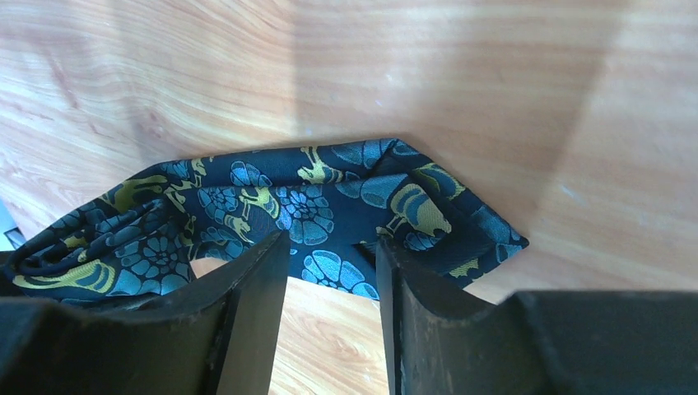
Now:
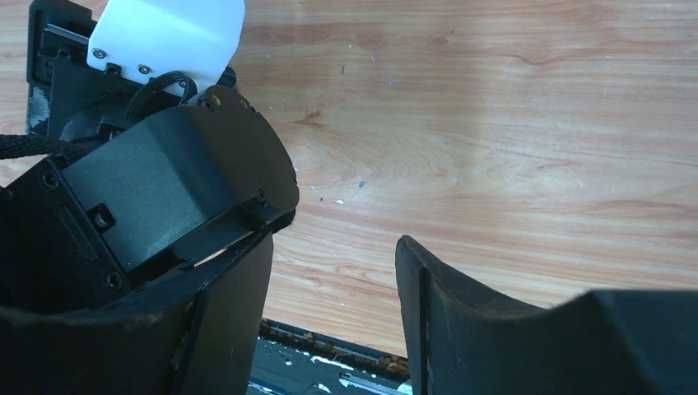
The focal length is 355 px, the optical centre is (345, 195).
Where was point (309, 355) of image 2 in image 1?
out of view
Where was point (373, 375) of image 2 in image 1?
out of view
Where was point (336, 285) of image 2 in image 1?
out of view
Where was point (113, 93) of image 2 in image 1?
out of view
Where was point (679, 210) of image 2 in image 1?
out of view
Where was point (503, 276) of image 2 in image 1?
out of view
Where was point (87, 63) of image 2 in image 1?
out of view
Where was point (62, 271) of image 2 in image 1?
moved
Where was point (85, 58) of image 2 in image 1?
out of view
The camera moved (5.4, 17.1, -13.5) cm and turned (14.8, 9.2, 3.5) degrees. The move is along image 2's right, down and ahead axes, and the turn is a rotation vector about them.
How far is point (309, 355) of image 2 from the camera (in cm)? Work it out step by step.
Same point in image 1: out of view, so can't triangulate
Depth: about 35.4 cm
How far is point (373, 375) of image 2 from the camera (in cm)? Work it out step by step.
Same point in image 1: out of view, so can't triangulate
Depth: about 33.3 cm
